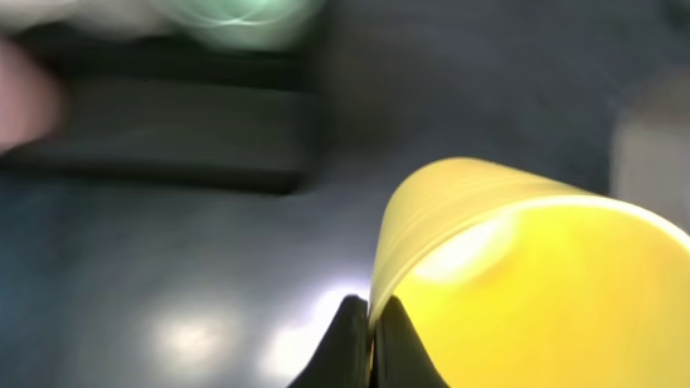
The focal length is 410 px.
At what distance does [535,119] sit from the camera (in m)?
0.327

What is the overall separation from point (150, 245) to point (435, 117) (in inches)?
9.17

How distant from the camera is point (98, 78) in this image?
0.290 m

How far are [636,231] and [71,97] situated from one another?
335 millimetres

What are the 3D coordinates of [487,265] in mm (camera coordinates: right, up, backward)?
(56, -28, -159)

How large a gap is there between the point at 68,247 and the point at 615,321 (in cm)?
32.4

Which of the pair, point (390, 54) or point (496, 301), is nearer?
point (496, 301)

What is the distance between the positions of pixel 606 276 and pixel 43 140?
338mm

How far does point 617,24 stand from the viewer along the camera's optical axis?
33.9 cm

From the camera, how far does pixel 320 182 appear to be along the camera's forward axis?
30.8cm

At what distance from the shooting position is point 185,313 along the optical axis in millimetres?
295

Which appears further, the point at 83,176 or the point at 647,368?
the point at 83,176

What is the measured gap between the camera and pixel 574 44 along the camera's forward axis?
333mm

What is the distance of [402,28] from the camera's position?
1.038ft

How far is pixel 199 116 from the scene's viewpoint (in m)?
0.298

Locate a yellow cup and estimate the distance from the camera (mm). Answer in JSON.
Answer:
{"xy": [547, 297], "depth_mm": 137}

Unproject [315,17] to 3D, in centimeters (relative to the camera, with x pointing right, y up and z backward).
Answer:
(-2.2, 13.4, -30.9)
